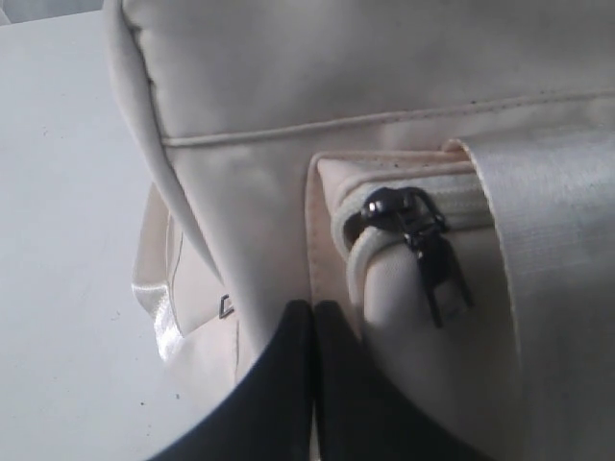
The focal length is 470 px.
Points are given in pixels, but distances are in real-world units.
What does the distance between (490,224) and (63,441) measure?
0.233m

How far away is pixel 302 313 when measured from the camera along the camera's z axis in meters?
0.107

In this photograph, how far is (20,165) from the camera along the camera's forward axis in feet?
1.336

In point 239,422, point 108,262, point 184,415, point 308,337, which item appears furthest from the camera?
point 108,262

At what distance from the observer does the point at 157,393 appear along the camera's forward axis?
0.247 meters

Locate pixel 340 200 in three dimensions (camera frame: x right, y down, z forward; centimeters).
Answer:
(0.8, -0.2, 11.2)

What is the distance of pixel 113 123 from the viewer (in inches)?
17.27

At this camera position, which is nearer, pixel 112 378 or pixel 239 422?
pixel 239 422

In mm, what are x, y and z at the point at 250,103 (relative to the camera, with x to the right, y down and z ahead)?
(-14, -26, 116)

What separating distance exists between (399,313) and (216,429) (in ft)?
0.173

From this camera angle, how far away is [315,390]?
0.306ft

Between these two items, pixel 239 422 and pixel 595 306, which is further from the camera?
pixel 595 306

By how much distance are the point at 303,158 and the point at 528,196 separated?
5.3cm

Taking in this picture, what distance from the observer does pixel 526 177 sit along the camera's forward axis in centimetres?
10.9

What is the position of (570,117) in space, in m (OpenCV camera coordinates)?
(0.073, -0.025, 0.133)

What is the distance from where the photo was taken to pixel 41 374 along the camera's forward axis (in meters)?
0.262

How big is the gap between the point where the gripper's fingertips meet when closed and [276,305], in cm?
1.2

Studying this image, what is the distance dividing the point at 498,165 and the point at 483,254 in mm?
21

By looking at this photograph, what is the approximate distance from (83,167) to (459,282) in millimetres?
366

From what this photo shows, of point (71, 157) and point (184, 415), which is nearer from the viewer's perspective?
point (184, 415)

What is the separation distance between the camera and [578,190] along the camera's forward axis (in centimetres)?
10.8

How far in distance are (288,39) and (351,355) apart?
2.90 inches

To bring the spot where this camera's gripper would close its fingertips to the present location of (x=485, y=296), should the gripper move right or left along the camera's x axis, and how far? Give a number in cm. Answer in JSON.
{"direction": "right", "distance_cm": 3.9}

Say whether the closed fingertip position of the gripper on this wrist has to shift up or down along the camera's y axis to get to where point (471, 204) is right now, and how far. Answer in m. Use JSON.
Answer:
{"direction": "up", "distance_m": 0.033}

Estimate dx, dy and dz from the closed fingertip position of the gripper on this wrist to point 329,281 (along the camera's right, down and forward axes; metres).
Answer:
(0.004, -0.013, 0.005)

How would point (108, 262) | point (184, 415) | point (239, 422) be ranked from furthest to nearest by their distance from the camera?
point (108, 262) → point (184, 415) → point (239, 422)

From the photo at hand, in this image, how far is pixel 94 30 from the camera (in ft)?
1.973
